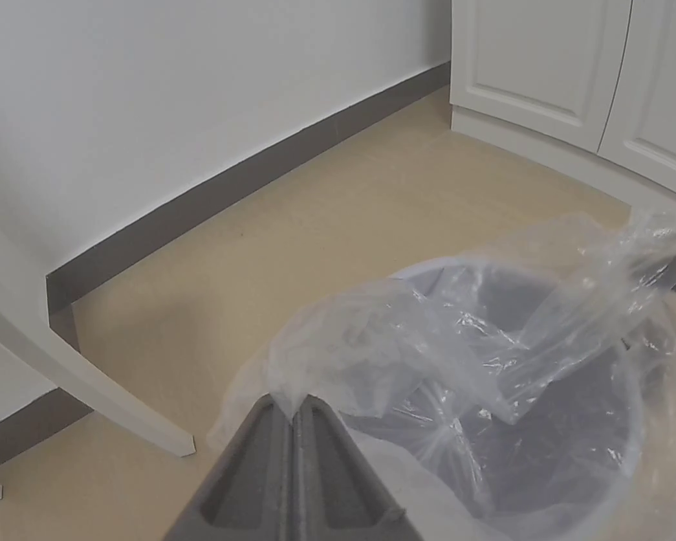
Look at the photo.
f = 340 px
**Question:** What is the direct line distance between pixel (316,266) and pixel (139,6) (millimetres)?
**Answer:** About 569 mm.

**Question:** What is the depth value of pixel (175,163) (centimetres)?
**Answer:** About 61.5 cm.

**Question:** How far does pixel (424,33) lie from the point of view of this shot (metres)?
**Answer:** About 0.910 m.

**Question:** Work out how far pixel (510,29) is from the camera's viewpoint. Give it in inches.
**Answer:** About 23.2 in.

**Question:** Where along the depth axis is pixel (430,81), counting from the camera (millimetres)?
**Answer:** About 1053 mm.

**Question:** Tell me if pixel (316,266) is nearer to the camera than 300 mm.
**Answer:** No.

